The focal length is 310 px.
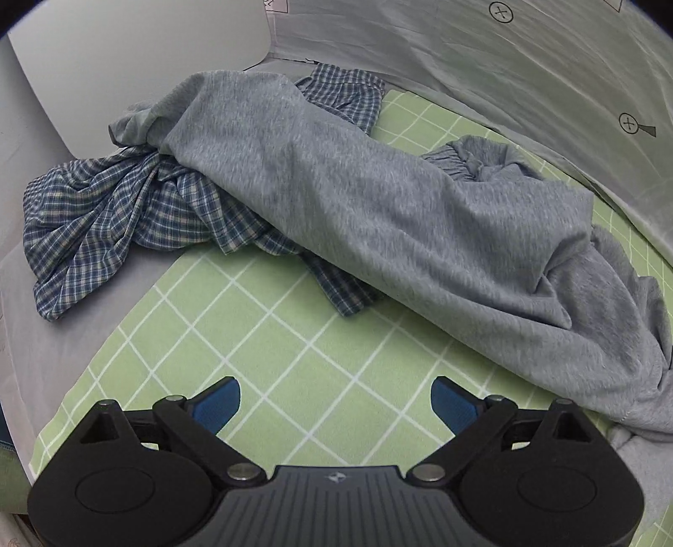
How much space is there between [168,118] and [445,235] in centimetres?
24.6

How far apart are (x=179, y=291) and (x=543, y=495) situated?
0.254 m

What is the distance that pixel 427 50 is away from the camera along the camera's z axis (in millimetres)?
298

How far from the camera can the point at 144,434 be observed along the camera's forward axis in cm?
7.7

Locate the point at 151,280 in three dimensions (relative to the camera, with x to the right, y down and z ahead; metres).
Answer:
(-0.159, -0.019, 0.235)

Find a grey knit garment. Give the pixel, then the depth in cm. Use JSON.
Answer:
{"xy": [379, 211], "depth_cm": 18.5}

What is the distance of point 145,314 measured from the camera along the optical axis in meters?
0.221

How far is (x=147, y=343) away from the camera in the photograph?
0.212 metres

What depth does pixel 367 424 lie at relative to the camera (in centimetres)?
19.0

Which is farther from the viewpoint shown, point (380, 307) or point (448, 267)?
point (380, 307)

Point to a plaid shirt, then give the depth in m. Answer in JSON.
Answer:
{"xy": [105, 219], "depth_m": 0.213}

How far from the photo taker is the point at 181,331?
8.49 inches

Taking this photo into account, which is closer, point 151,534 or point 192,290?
point 151,534

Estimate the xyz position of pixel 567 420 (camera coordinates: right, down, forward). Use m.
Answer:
(0.072, 0.037, 0.072)

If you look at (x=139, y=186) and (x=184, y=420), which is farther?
(x=139, y=186)

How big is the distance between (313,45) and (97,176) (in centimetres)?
41.6

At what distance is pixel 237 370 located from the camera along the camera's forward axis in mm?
205

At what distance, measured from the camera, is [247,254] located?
24.0 cm
